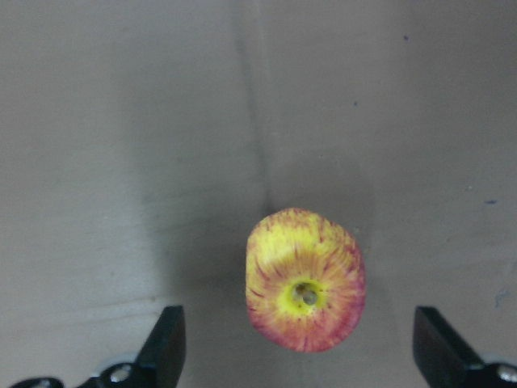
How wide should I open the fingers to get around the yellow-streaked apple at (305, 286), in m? 0.056 m.
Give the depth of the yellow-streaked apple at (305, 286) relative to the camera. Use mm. 181 mm.
